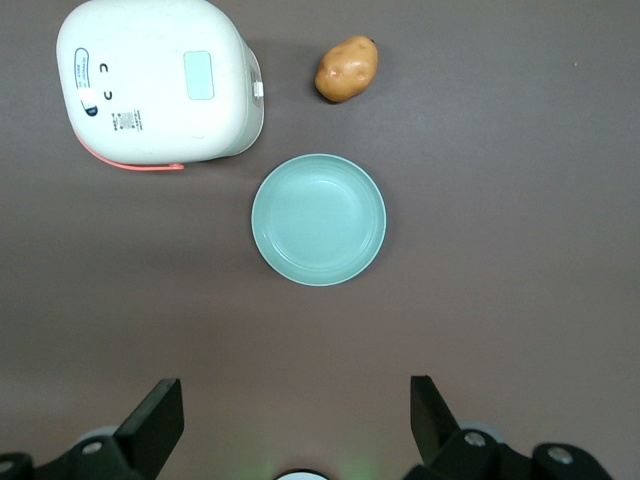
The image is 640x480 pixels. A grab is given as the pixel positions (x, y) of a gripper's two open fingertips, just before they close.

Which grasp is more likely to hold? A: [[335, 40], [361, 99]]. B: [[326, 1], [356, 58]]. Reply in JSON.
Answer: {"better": "A", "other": "finger_hits_object"}

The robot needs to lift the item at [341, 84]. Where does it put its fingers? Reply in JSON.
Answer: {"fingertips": [[330, 43], [363, 100]]}

